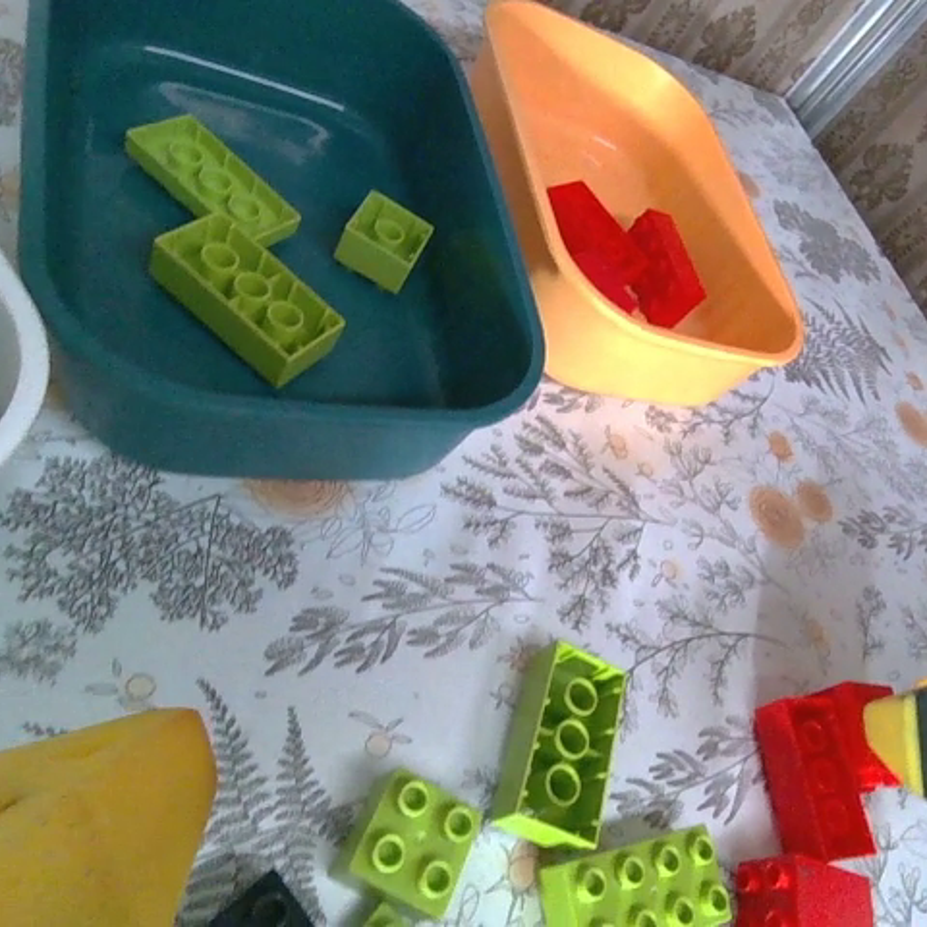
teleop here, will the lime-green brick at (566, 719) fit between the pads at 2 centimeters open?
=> no
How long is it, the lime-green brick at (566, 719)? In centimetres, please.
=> about 7 centimeters
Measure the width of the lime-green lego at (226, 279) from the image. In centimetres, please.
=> about 4 centimeters
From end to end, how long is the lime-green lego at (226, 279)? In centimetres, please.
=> about 7 centimeters
